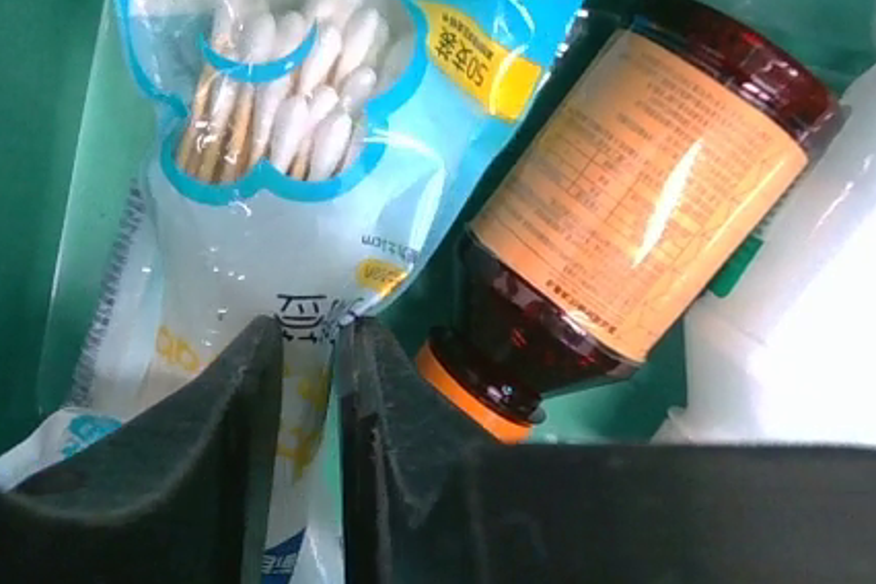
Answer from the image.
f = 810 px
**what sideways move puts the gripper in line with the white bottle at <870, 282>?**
10.0 cm right

